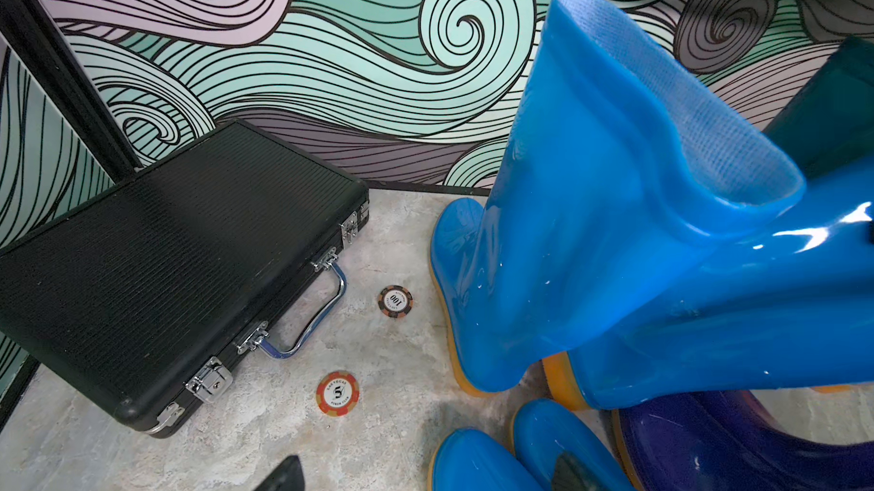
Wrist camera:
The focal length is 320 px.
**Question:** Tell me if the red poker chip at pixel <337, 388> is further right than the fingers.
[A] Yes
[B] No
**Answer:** [B]

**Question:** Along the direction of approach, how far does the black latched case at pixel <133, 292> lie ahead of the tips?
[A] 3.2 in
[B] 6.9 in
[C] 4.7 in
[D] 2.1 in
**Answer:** [B]

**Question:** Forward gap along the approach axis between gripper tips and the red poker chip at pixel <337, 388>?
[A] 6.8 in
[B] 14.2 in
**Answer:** [A]

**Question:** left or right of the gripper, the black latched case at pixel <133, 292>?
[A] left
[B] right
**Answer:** [A]

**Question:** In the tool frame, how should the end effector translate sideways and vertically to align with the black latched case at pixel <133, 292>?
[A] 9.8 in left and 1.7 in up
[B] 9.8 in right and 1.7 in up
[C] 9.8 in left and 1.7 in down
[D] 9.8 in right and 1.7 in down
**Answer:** [C]

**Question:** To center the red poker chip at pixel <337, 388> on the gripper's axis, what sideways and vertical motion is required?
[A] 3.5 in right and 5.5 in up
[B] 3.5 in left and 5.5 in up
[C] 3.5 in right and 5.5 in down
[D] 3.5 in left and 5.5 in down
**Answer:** [D]

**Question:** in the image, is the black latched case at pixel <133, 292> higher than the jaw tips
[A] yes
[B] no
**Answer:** [A]

